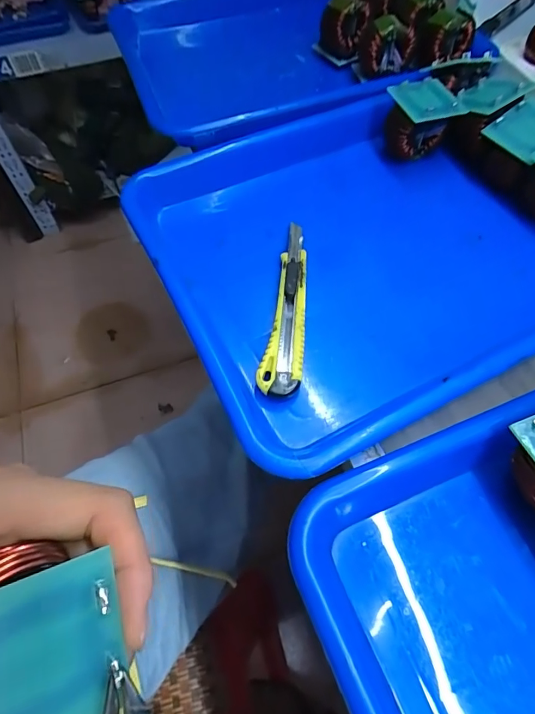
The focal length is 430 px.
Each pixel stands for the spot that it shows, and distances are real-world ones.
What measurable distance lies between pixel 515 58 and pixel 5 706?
0.56m

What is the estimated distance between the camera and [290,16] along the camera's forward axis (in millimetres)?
540

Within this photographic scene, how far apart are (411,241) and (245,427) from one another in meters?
0.26

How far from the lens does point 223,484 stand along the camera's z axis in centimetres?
47.4

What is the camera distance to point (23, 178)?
1220mm

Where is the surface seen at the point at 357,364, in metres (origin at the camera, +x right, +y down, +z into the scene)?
(0.088, 0.007, 0.425)

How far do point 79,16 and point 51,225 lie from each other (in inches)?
23.42

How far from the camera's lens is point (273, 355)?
0.25m

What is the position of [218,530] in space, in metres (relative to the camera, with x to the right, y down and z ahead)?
(-0.050, 0.176, 0.439)

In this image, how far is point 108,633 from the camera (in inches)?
4.80

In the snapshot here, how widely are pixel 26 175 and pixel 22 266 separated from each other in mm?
308

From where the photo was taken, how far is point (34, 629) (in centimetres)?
11.2

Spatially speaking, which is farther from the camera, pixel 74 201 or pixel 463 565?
pixel 74 201

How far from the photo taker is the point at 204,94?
2.035ft

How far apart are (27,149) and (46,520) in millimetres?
1344

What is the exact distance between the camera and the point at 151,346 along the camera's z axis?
1.15m

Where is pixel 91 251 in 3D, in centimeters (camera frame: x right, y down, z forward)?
(-57.1, -34.2, 140.2)

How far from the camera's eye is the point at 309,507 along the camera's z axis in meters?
0.20

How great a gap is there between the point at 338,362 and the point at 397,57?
0.949 feet

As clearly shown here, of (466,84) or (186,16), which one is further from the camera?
(186,16)

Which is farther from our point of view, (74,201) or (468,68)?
(74,201)

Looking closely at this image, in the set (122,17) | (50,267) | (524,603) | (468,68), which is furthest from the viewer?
(50,267)

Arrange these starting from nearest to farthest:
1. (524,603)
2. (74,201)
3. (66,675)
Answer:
1. (66,675)
2. (524,603)
3. (74,201)
